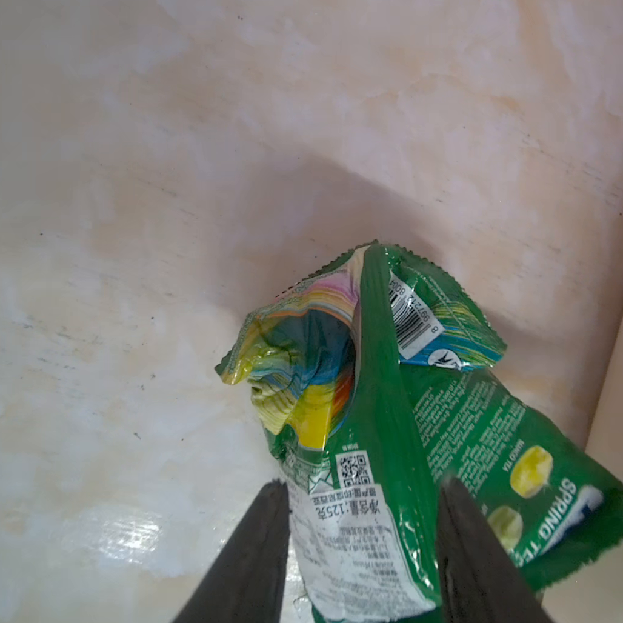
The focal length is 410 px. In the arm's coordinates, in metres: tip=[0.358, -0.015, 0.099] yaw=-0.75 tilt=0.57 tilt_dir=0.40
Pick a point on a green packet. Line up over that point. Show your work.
Green packet: pixel (399, 432)
Going straight down, the gripper lands at: (333, 461)
Gap right in the picture ~ 0.017 m
Gap up in the picture ~ 0.009 m
Picture right, in the arm's axes = (cos(yaw), sin(yaw)) = (cos(-0.75), sin(-0.75)) = (0.732, -0.682)
Picture up, in the arm's axes = (-sin(yaw), cos(yaw)) = (0.682, 0.732)
Move = gap right * picture right + gap up * picture up = 0.017 * (0.732, -0.682) + 0.009 * (0.682, 0.732) = (0.019, -0.005) m
Goal = tip + move = (0.358, -0.015) + (0.019, -0.005) = (0.377, -0.020) m
Distance to move = sqrt(0.019**2 + (-0.005)**2) = 0.01965 m
Lined up before the move (within 0.02 m)? 0.01965 < 0.02, so yes
